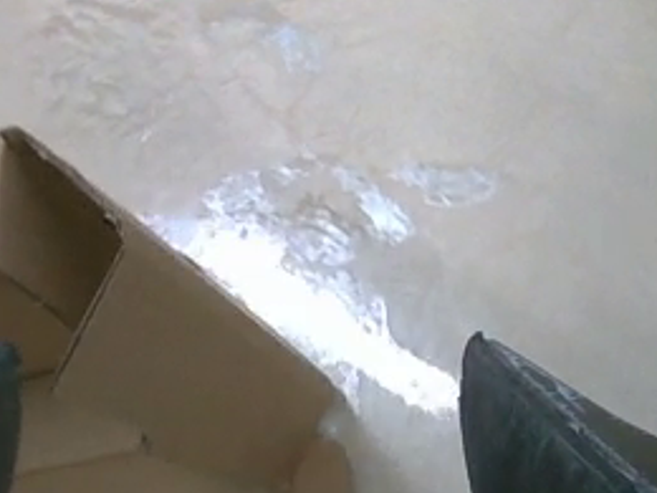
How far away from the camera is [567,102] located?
0.978 ft

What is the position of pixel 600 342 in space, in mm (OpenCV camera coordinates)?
(71, 25, 269)

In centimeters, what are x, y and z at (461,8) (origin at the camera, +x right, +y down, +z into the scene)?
(4.2, -7.6, 32.0)

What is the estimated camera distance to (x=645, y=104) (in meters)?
0.291

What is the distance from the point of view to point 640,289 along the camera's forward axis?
27.1cm

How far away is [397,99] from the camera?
0.314m

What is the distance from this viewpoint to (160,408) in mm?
215

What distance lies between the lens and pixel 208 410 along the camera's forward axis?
0.755 feet

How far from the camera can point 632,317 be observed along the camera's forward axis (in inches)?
10.61

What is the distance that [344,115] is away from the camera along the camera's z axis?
31.8 centimetres

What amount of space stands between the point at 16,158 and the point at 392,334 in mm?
139

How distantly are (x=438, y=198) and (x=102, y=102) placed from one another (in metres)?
0.128

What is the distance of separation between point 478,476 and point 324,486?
5.53 inches

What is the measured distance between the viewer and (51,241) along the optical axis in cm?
18.2

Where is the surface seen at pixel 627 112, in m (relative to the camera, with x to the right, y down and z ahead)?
(0.085, -0.038, 0.291)
